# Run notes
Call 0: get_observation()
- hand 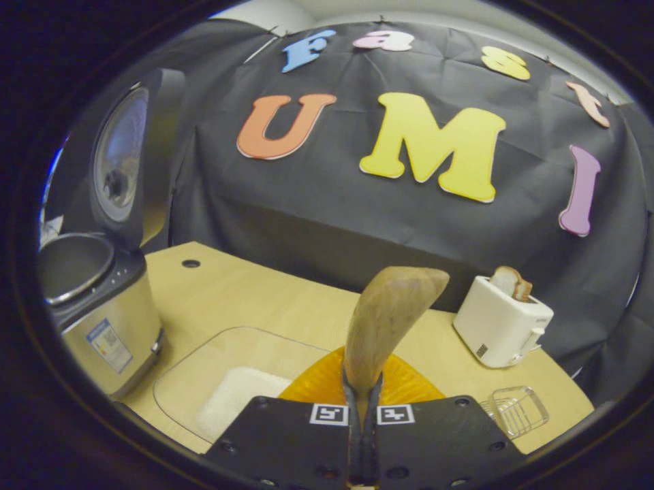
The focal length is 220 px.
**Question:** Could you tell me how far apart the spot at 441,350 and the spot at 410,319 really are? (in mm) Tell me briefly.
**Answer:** Roughly 385mm.

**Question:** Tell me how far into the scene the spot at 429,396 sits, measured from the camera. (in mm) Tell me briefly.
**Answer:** Roughly 70mm from the viewpoint.

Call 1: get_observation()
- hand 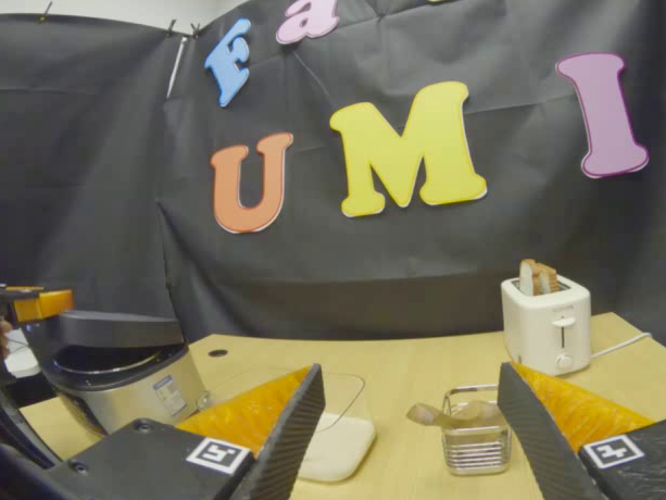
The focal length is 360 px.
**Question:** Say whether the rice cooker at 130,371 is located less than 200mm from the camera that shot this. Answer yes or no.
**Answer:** no

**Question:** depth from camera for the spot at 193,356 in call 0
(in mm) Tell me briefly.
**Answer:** I'd say 238mm.

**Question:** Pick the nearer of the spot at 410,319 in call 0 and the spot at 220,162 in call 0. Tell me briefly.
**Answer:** Closer: the spot at 410,319 in call 0

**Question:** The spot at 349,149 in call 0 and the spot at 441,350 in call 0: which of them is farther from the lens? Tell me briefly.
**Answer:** That's the spot at 349,149 in call 0.

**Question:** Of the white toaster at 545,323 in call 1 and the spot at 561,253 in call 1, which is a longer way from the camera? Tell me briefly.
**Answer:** Looks like the spot at 561,253 in call 1.

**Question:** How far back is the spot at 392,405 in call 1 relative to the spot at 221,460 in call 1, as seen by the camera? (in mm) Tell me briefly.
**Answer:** 446mm, approximately.

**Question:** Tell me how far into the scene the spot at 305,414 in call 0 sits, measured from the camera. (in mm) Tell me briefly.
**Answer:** Roughly 59mm.

